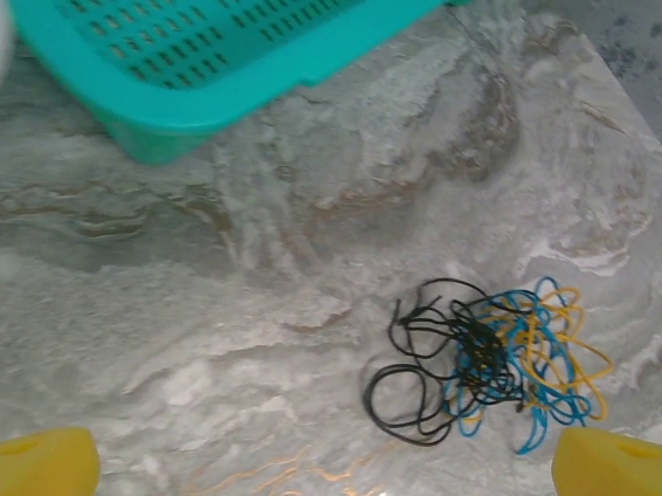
Sharing only one half of the picture, right or left, which half would mostly leave out the teal basket at (167,70)? Answer: right
After mirroring the image top-to-bottom, on which side of the gripper, left or right, would the tangled coil sit? Answer: right
